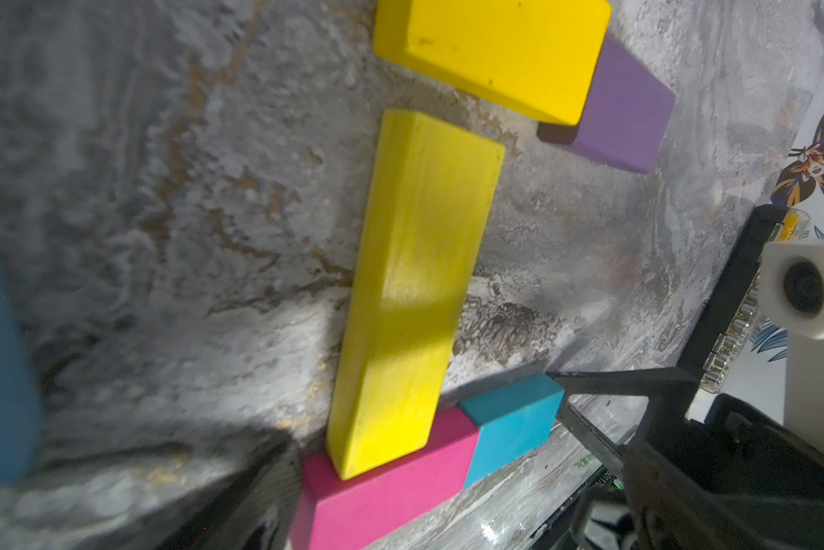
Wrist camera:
1. Where does the small purple block at [617, 135] sit relative to the end effector, in its frame, along all three axes in cm? Reply in plain English.
To bring the fingertips to the small purple block at [617, 135], the gripper must move 5.2cm right, 7.4cm up and 6.0cm forward.
2. How far is it, along the gripper's heading, from the fingertips to the long yellow block at [435, 172] in cm? Reply in plain English.
To be level with the long yellow block at [435, 172], the gripper must still advance 1.4cm.
3. Does the end effector need a leftward or rightward shift to align with the magenta block at [350, 511]? Reply in plain English.
The side of the gripper that the magenta block at [350, 511] is on is the left.
4. Which way is the long yellow block at [435, 172] from the fingertips, left or right, and how far in cm? Reply in plain English.
The lateral offset of the long yellow block at [435, 172] from the gripper fingertips is 0.6cm left.
5. Seen from my wrist camera, is the long yellow block at [435, 172] above or below my line, and how far in cm? Reply in plain English.
In the wrist view, the vertical jog that puts the tool tip in line with the long yellow block at [435, 172] is 7.2cm up.
6. Tell me whether the hand should shift up or down, as the wrist camera sees it, to point at the magenta block at [350, 511]. Reply in plain English.
For the fingers to point right at the magenta block at [350, 511], the wrist-cam view says move down.
